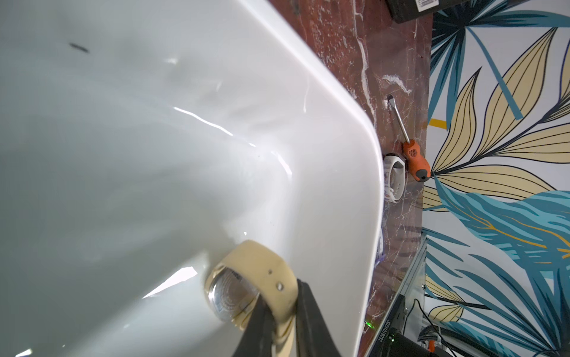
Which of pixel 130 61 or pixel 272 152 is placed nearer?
pixel 130 61

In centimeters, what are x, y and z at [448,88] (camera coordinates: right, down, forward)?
(36.4, -18.4, 44.1)

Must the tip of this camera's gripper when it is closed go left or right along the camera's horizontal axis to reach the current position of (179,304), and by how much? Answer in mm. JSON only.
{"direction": "left", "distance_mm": 54}

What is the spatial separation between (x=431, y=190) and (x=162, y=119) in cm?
62.3

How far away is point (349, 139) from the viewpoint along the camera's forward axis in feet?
0.334

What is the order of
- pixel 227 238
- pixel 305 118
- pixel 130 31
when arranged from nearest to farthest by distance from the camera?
1. pixel 130 31
2. pixel 305 118
3. pixel 227 238

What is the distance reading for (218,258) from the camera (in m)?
0.115

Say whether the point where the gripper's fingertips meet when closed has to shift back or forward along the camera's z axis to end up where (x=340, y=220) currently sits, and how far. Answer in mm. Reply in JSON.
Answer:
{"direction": "forward", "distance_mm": 33}

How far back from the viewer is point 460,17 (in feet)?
1.304

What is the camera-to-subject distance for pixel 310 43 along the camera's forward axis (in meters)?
0.157

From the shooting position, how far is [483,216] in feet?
1.510

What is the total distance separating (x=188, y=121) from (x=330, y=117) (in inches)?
2.61

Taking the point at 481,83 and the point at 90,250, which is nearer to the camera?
the point at 90,250

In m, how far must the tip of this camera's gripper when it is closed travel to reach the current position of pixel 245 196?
0.053

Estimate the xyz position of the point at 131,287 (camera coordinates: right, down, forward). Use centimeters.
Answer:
(-6.7, 4.5, 8.7)

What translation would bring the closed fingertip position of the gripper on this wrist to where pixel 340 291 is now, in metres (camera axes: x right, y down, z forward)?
(0.035, 0.015, 0.028)

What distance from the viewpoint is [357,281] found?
11.9cm

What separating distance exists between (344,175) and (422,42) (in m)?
0.390

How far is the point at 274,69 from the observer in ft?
0.231

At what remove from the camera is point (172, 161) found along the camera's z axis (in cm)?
9.2

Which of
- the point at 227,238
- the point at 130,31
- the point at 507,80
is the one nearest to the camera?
the point at 130,31

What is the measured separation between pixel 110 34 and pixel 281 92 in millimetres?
61

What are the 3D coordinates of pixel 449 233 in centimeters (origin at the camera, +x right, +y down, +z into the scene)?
(43.5, 13.8, 52.4)

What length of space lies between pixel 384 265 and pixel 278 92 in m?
0.352

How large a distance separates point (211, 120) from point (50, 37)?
0.054 metres

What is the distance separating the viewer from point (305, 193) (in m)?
0.140

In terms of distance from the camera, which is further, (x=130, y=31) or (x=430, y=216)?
(x=430, y=216)
